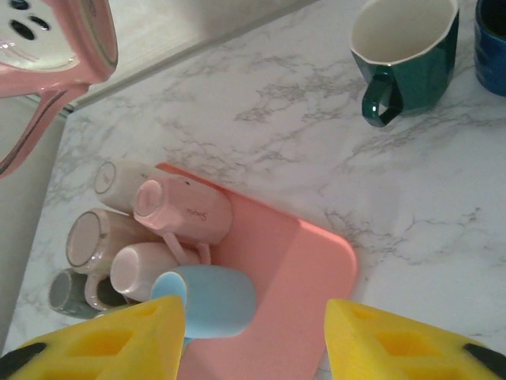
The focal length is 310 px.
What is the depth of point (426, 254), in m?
0.296
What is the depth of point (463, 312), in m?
0.268
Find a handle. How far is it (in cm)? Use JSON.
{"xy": [382, 87], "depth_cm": 26.6}
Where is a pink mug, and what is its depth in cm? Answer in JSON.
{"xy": [58, 47], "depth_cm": 13.0}
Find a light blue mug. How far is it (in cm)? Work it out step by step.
Location: (218, 294)
Endpoints: (198, 265), (210, 337)
Size in the image = √((210 − 198)² + (337 − 265)²) = 73 px
Real size ≈ 7.7 cm
Depth = focal length × real size / size in the image = 310 × 7.7 / 73 = 32.7 cm
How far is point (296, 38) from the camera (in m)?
0.468
